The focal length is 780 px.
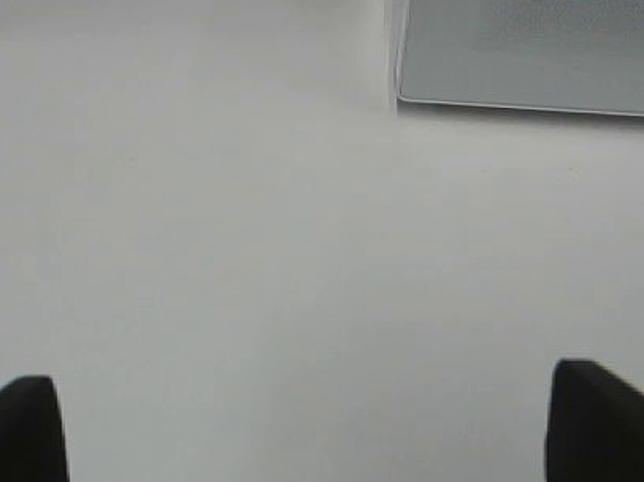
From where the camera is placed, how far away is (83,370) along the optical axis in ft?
1.371

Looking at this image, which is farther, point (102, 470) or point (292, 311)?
point (292, 311)

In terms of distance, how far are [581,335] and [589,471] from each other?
0.344 metres

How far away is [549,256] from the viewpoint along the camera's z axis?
0.470 metres

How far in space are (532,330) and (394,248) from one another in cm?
9.3

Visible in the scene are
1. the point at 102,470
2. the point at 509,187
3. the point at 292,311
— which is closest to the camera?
the point at 102,470

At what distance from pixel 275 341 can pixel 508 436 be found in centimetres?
13.1

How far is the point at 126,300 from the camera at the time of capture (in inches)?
17.59

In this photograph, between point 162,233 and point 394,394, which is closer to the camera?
point 394,394

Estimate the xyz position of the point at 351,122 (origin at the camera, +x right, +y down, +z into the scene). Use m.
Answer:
(0.020, -0.083, 0.545)

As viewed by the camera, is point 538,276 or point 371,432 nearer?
point 371,432

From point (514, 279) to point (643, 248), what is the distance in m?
0.083

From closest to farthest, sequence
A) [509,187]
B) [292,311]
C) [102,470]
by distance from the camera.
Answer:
[102,470]
[292,311]
[509,187]

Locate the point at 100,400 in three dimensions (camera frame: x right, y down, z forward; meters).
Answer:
(-0.115, 0.083, 0.406)

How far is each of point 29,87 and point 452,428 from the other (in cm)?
38.5

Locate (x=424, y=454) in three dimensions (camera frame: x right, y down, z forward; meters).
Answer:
(0.051, 0.105, 0.389)

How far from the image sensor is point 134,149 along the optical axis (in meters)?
0.527

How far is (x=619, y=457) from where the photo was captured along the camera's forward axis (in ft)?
0.325

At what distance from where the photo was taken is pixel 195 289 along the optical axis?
1.483 ft

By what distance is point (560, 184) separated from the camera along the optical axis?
0.507m

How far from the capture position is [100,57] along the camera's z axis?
1.933 feet

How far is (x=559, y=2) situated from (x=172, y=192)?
26.3 centimetres

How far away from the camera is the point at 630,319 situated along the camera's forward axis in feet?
1.448
